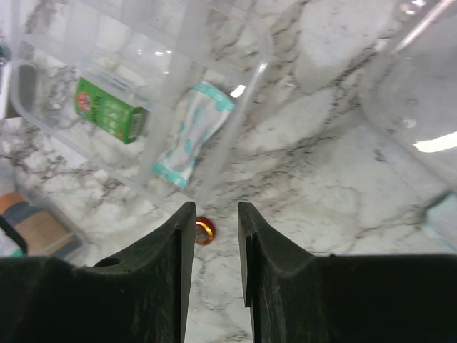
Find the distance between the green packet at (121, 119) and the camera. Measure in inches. 8.6
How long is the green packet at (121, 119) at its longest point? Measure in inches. 2.3
